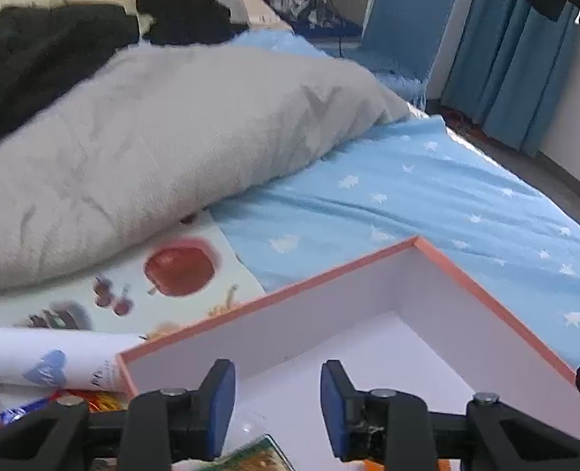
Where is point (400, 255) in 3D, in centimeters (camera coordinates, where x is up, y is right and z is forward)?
(-2.1, 12.0, 50.2)

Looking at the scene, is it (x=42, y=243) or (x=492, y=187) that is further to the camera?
(x=492, y=187)

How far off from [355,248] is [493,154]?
1.917 meters

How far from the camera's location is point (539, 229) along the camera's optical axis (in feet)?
2.530

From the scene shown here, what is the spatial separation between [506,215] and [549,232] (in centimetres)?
9.3

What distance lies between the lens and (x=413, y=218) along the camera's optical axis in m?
0.722

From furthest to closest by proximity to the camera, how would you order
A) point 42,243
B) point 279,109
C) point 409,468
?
point 279,109 > point 42,243 > point 409,468

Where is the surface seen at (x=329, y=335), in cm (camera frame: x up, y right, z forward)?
(-11.3, 4.4, 51.9)

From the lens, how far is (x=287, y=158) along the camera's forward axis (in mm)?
727

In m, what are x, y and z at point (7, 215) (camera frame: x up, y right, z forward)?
(0.029, -0.345, 0.497)

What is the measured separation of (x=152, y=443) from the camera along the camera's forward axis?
7.6 cm

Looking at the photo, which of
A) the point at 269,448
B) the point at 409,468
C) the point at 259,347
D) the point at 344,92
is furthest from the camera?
the point at 344,92

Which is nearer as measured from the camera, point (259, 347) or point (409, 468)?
point (409, 468)

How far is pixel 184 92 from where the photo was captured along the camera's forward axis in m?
0.735

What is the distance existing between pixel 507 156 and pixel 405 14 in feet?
3.341

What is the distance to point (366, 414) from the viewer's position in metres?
0.104

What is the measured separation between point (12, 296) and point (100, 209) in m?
0.156

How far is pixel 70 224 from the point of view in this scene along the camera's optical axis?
0.527 m

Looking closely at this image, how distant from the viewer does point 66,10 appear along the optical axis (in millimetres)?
796

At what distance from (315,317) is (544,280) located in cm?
41.1

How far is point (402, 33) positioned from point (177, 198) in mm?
1489

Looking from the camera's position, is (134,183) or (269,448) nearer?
(269,448)

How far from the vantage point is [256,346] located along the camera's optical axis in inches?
17.43
